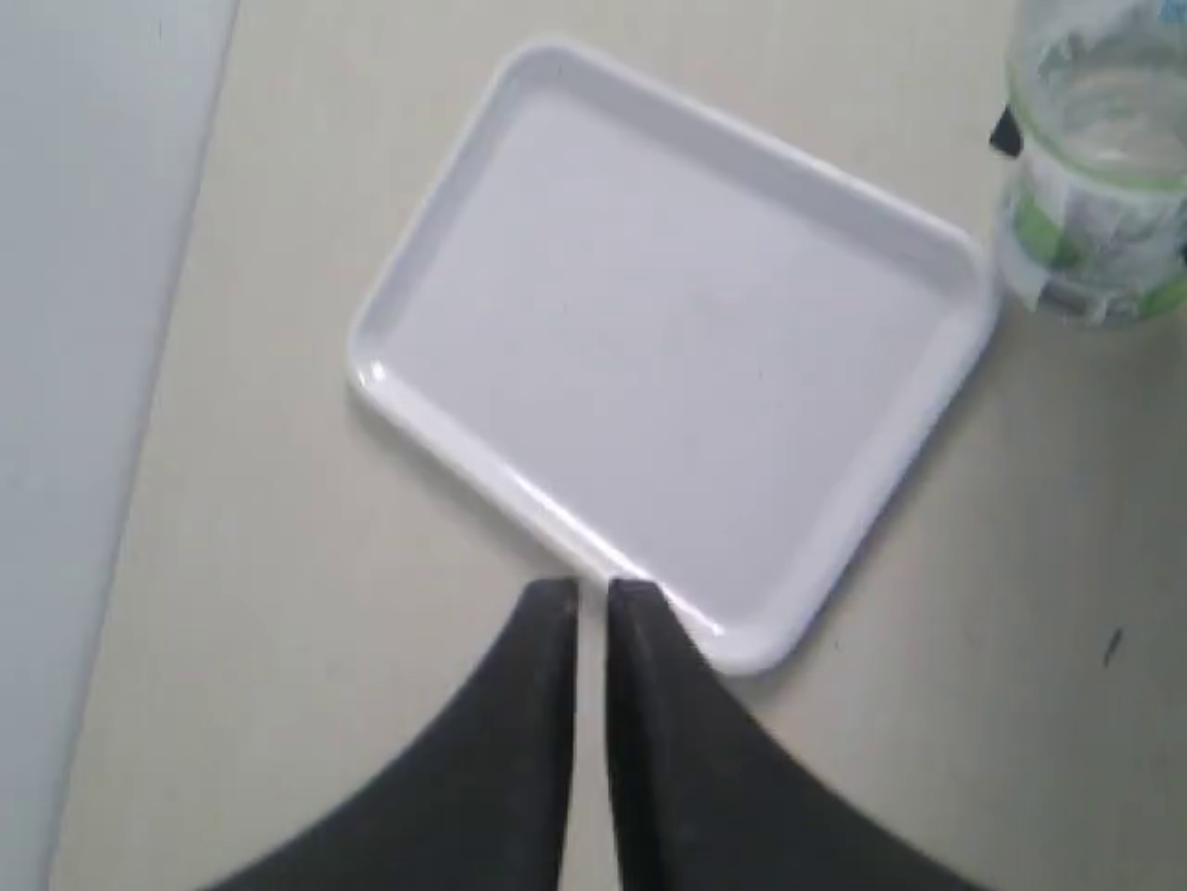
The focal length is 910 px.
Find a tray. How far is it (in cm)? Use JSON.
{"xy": [666, 335], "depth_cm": 40.4}
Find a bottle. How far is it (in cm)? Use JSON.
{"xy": [1100, 175], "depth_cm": 23.5}
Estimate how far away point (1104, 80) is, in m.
0.242
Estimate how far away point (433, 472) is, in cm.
43.5
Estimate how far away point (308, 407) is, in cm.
46.8
